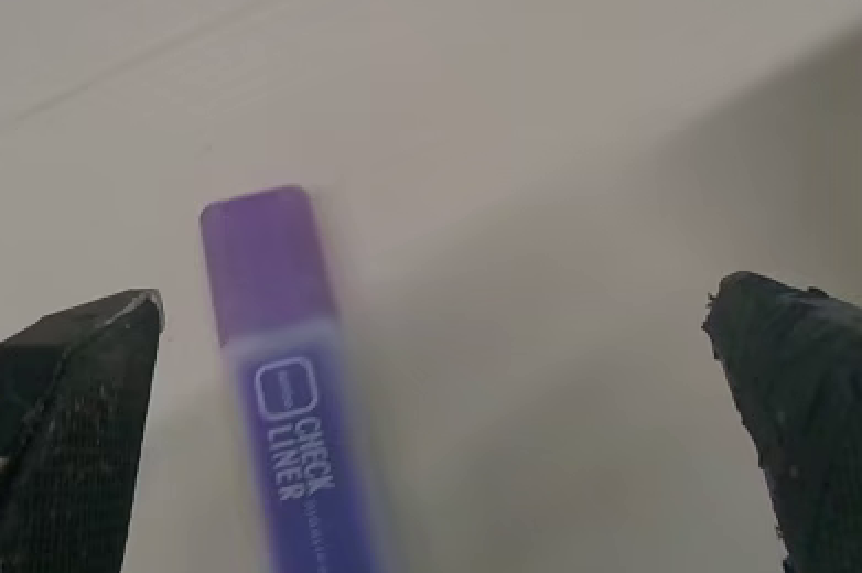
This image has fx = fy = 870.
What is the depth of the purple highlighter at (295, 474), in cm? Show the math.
Actual size ≈ 2.2 cm
Edges: (255, 484), (362, 458)
Size in the image = √((362 - 255)² + (484 - 458)²) = 110 px
Depth = focal length · actual size / size in the image = 870 · 2.2 / 110 = 17.4 cm
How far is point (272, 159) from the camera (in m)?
0.225
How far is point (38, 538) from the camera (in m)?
0.067
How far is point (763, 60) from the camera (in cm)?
21.9
